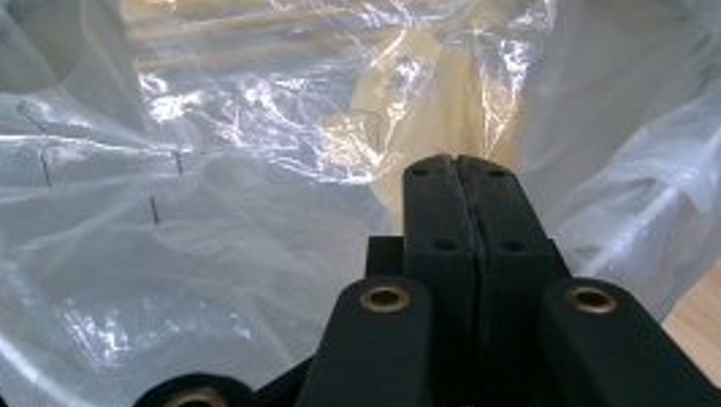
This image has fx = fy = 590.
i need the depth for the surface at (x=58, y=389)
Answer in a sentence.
It's about 9.2 centimeters away.
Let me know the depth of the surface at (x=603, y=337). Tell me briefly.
Roughly 6.5 centimeters from the viewpoint.
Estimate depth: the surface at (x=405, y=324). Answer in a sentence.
The camera is 6.9 centimeters from the surface at (x=405, y=324).
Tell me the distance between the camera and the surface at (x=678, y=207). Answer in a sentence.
It's roughly 11.2 centimeters from the lens.
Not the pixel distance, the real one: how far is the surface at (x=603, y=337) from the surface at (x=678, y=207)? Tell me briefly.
Best guess: 6.1 centimeters.
